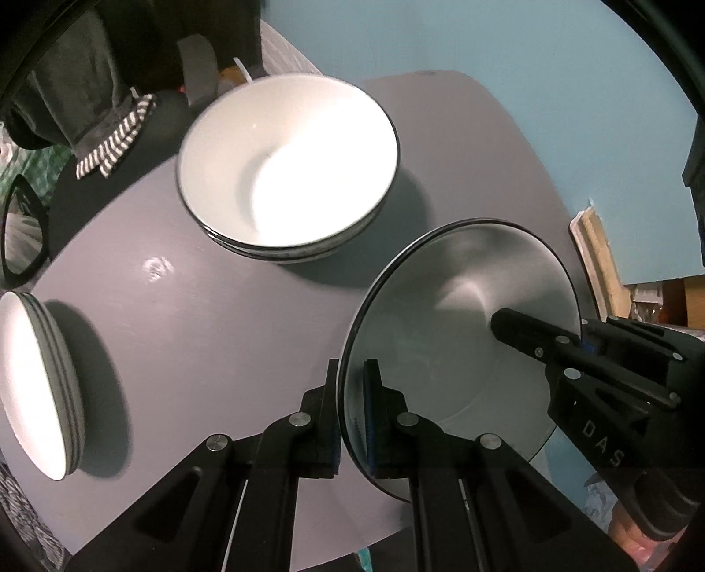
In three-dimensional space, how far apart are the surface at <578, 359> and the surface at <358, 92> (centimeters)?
16.7
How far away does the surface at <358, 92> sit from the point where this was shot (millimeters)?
116
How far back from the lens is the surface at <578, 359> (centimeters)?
7.9
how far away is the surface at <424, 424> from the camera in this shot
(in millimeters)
75
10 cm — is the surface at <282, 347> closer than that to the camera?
Nope.
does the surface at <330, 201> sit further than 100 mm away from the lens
Yep.
